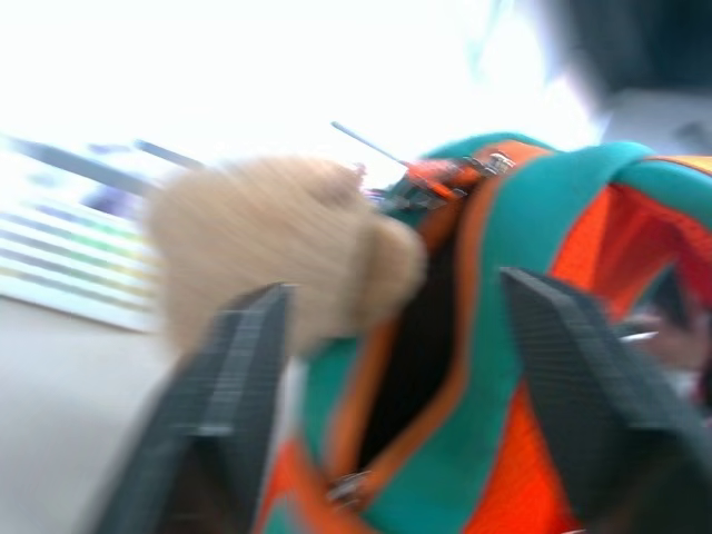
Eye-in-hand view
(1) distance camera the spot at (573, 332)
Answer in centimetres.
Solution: Around 7cm.
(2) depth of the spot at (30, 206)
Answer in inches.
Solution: Roughly 15in.
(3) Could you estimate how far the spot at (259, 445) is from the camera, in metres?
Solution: It's roughly 0.07m from the lens.
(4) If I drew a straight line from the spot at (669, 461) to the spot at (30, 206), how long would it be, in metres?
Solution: Straight line: 0.48m.
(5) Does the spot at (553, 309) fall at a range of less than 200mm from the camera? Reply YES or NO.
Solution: YES.
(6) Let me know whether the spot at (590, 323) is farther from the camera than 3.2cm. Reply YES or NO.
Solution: YES.
